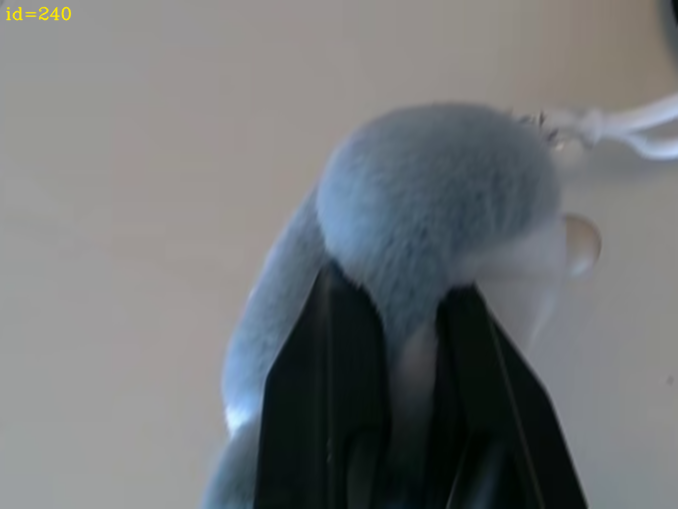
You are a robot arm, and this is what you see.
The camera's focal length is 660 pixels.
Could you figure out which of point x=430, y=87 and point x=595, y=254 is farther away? point x=430, y=87
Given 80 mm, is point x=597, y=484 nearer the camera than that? no
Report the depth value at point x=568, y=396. approx. 176 mm
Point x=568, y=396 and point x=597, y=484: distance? approx. 23 mm
